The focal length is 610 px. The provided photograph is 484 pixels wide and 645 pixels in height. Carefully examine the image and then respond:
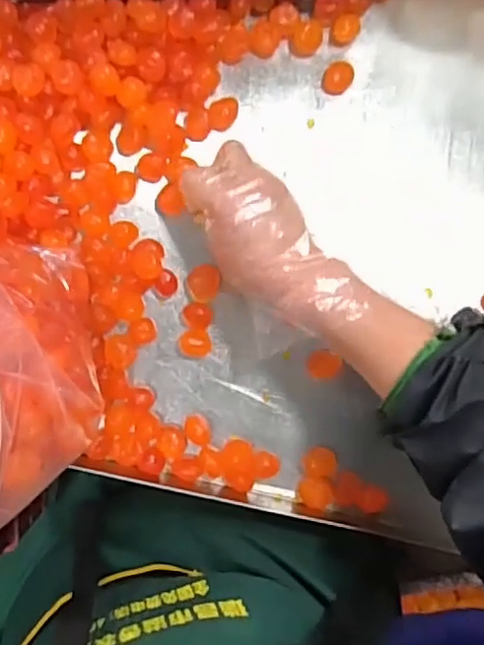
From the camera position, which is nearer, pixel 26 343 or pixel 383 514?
pixel 26 343

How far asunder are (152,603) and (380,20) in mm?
535

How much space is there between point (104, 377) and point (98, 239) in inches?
4.67

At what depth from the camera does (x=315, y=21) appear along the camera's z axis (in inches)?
21.46

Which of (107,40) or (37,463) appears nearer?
(37,463)

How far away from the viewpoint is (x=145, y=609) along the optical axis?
18.26 inches

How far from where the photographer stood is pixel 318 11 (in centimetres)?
54.8

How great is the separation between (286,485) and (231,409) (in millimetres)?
81

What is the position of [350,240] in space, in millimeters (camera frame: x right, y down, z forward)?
(94, -72, 556)

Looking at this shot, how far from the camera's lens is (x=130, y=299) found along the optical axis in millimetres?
520

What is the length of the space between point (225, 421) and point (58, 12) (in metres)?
0.375

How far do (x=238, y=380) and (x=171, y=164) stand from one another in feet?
0.644

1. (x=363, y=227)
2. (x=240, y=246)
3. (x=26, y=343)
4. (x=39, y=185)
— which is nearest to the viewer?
(x=26, y=343)

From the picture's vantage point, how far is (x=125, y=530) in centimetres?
57.1

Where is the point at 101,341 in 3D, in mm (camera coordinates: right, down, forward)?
(-122, 16, 514)

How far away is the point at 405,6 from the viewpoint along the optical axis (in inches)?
22.61

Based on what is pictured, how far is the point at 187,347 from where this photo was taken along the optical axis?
52.5cm

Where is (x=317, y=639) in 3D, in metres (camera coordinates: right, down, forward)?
(0.051, 0.219, 0.426)

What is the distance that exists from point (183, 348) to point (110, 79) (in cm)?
23.1

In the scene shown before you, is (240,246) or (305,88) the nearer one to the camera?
(240,246)

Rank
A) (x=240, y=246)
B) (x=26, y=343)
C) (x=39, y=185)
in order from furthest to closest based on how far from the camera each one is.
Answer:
(x=39, y=185), (x=240, y=246), (x=26, y=343)

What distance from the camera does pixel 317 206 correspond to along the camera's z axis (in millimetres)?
551

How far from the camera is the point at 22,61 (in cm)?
50.5
